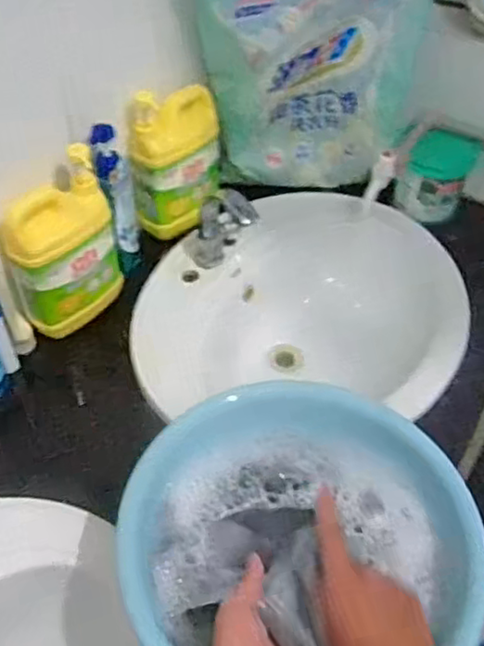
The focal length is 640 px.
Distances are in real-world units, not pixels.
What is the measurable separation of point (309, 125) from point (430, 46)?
0.219 metres

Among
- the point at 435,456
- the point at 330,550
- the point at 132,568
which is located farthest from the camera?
the point at 435,456

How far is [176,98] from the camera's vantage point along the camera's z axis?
940 millimetres

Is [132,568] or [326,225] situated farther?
[326,225]

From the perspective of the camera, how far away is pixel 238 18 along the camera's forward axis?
3.008ft

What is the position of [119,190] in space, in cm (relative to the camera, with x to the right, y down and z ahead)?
(-17.2, -18.4, 89.0)

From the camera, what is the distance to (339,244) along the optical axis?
101.9cm

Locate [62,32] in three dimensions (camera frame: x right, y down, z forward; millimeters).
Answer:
(-217, -350, 772)

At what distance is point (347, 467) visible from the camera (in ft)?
2.307

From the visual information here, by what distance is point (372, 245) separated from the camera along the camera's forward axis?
101.2 centimetres

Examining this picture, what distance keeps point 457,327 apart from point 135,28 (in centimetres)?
60.2

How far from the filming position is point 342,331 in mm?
1058

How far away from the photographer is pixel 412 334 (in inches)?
40.83

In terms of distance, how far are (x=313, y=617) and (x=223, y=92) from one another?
0.766 metres

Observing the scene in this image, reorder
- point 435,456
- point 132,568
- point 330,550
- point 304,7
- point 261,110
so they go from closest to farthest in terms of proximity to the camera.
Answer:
point 330,550 < point 132,568 < point 435,456 < point 304,7 < point 261,110

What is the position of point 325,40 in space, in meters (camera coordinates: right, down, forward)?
(0.125, -0.428, 0.984)

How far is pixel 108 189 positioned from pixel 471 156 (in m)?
0.591

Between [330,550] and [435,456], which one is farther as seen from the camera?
[435,456]

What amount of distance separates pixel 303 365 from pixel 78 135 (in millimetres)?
503

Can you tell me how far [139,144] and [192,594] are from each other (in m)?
0.627

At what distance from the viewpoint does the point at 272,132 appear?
3.590 feet

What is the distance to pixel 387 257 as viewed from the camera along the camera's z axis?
1.013 metres
